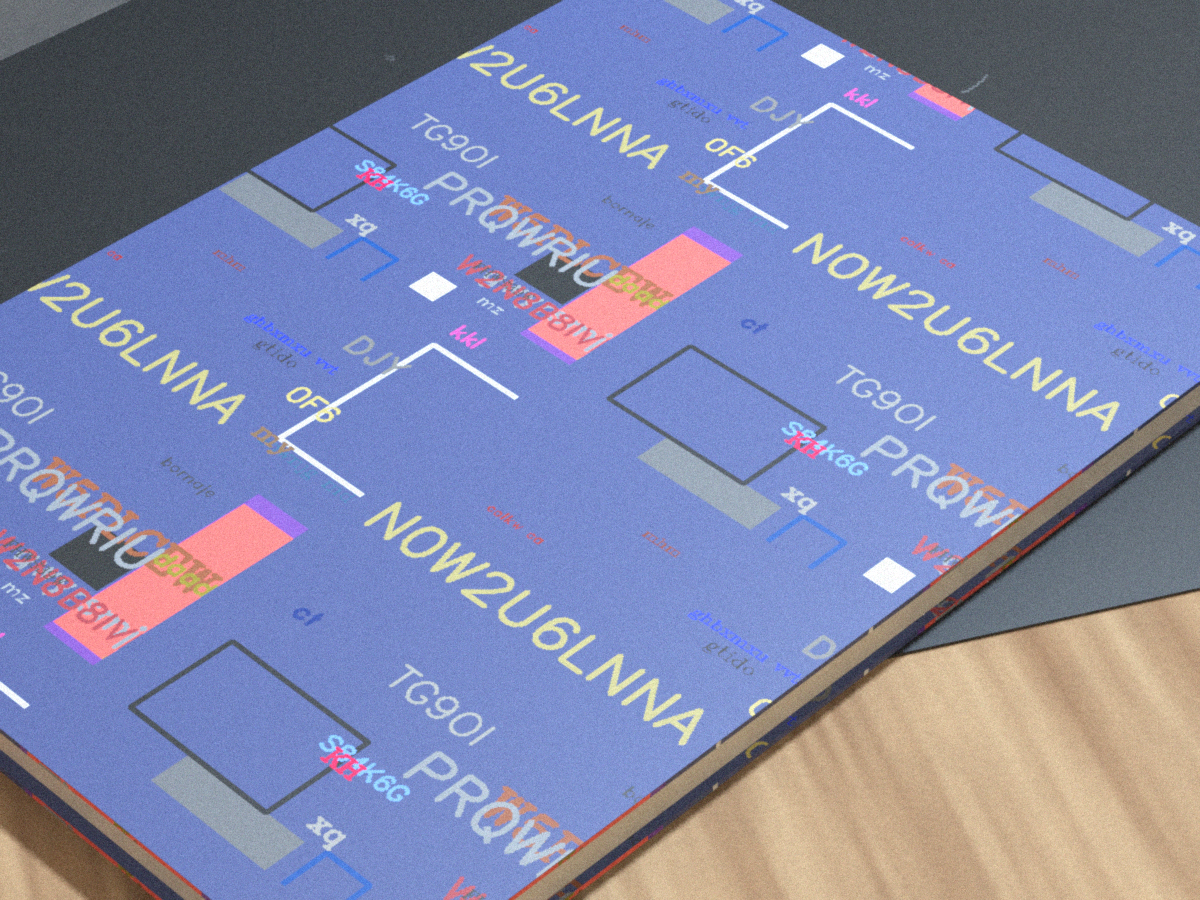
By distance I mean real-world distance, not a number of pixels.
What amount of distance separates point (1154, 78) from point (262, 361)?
174mm

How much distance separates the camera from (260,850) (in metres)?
0.414

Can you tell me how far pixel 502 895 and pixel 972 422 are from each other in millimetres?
115

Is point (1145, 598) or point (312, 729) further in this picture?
point (1145, 598)

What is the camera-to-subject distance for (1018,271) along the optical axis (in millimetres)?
510

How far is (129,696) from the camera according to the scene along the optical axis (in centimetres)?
43.4

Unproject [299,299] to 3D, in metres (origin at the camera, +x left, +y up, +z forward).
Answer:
(0.046, 0.023, 0.499)

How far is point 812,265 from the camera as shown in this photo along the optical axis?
509 mm

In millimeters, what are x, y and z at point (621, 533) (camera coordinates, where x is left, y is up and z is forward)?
(-3, -12, 461)

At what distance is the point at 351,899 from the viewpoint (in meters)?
0.408

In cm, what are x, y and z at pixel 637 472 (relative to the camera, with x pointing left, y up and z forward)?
(-0.5, -0.3, 47.1)

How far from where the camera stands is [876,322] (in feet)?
1.637

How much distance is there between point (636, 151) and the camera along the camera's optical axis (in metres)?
0.531

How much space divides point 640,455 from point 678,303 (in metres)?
0.036

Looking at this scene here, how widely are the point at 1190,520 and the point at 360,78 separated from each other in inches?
6.59

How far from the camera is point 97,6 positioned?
1.877ft

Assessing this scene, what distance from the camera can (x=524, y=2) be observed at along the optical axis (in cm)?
58.0

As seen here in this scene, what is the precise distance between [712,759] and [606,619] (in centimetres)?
2.6

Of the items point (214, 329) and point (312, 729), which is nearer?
point (312, 729)

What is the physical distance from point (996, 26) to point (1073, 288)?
87 mm

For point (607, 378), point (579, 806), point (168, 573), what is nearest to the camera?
point (579, 806)

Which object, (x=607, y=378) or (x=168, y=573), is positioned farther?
(x=607, y=378)

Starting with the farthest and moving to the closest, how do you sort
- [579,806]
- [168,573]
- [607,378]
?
[607,378]
[168,573]
[579,806]
